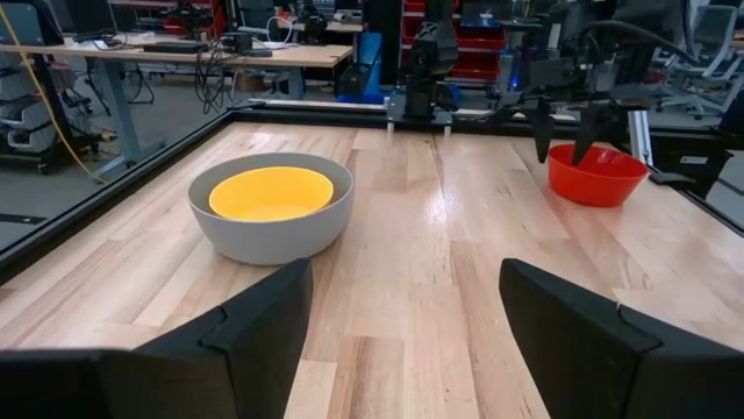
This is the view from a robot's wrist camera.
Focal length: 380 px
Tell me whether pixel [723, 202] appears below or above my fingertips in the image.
above

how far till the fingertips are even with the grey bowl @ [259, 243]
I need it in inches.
7.7 in

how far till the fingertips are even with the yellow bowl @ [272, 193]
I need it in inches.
12.1 in

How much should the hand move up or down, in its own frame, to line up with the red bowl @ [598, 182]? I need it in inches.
down: 2.6 in

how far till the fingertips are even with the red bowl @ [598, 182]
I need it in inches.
13.7 in

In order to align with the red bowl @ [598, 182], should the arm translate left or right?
right

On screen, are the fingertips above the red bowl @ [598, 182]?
no

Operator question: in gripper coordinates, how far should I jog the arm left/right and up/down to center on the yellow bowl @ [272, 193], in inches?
left: 5.0 in, down: 2.7 in

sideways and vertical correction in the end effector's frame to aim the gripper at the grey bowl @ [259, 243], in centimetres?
left: 11.0 cm, down: 8.0 cm

